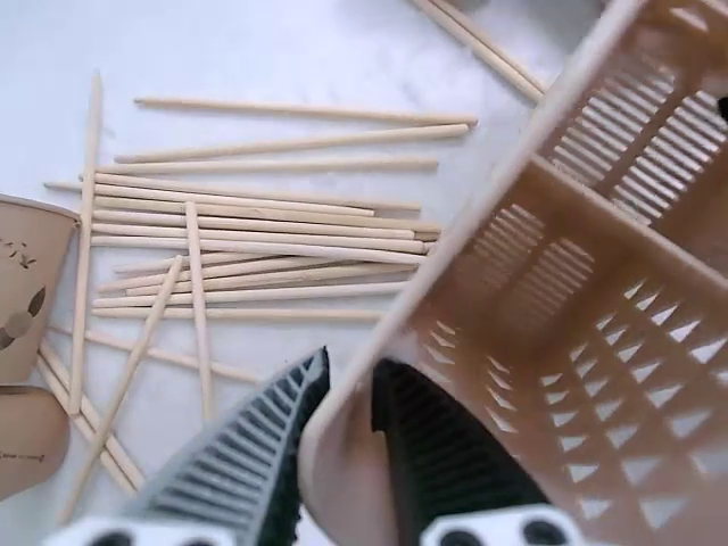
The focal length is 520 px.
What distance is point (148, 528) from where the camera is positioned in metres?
0.07

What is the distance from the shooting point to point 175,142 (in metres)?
0.26

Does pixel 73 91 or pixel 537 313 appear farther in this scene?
pixel 73 91

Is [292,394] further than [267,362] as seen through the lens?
No

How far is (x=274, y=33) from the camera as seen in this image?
259mm

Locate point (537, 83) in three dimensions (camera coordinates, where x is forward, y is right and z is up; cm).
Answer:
(23.1, 8.1, 8.2)

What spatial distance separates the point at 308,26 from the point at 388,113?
2.47 inches

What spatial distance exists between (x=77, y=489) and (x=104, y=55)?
0.715 ft

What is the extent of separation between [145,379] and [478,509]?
21.1cm

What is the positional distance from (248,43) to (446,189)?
0.12 metres

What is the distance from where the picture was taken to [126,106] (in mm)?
266

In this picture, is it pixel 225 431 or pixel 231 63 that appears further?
pixel 231 63

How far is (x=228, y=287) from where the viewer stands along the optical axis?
252mm

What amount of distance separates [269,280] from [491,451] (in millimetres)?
173

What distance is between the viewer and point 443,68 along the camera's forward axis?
241 mm

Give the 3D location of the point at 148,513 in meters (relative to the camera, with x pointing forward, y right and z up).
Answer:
(0.081, -0.032, -0.038)

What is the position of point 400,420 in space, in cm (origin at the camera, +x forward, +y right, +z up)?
(10.3, 0.9, -3.0)

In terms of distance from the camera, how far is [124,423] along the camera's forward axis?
0.25 metres

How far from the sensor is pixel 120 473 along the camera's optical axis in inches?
9.72

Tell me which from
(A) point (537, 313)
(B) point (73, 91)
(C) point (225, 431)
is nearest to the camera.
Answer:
(C) point (225, 431)

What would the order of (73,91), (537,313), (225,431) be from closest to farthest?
1. (225,431)
2. (537,313)
3. (73,91)

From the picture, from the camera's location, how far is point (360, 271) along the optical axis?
0.793 feet

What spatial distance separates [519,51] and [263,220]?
14.1cm
